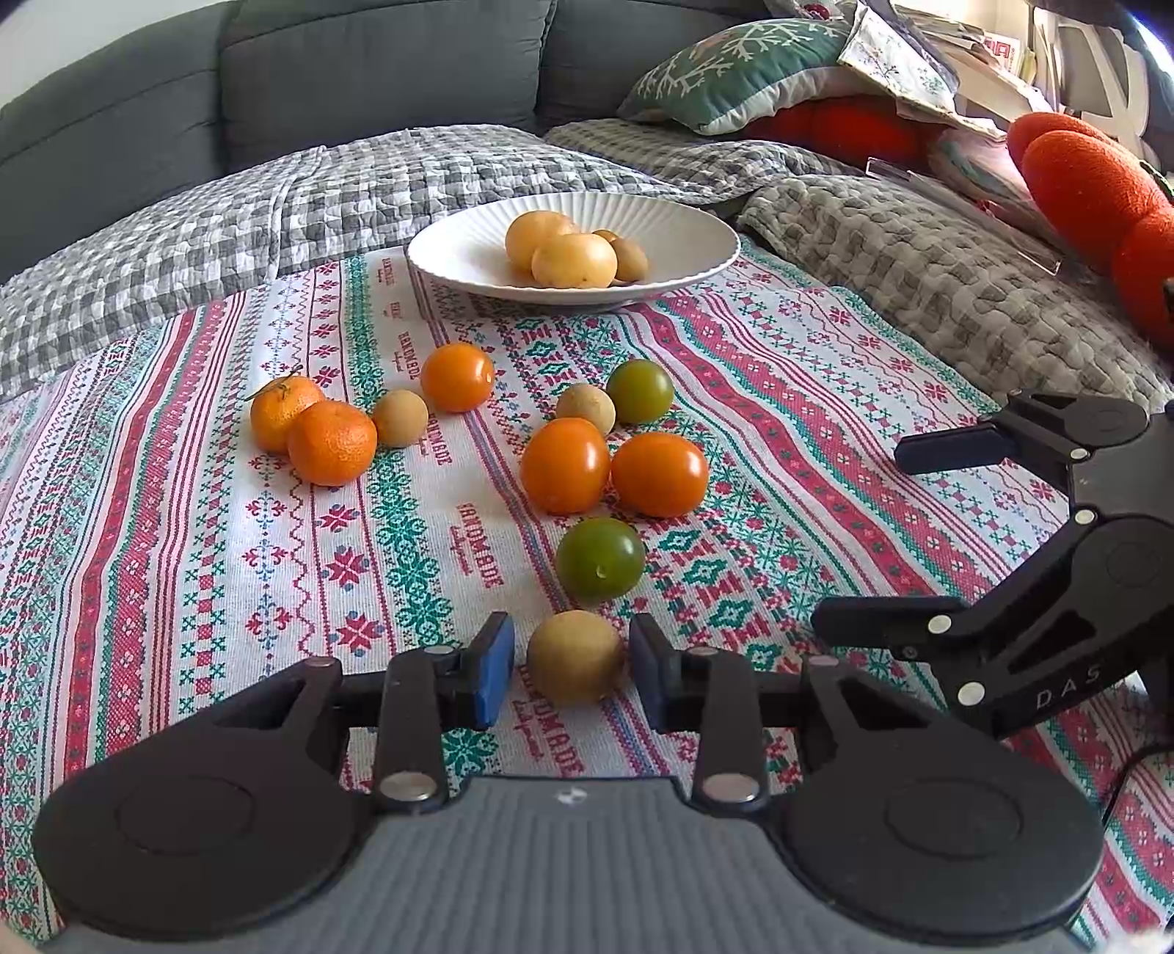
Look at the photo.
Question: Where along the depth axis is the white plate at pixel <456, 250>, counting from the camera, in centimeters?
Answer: 34.0 centimeters

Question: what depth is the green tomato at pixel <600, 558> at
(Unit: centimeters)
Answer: 16.7 centimeters

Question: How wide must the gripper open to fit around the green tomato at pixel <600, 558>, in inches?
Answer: 1.1 inches

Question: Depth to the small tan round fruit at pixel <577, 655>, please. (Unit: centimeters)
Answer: 14.0 centimeters

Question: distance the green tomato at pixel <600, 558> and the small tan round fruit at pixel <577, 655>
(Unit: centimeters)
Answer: 3.6 centimeters

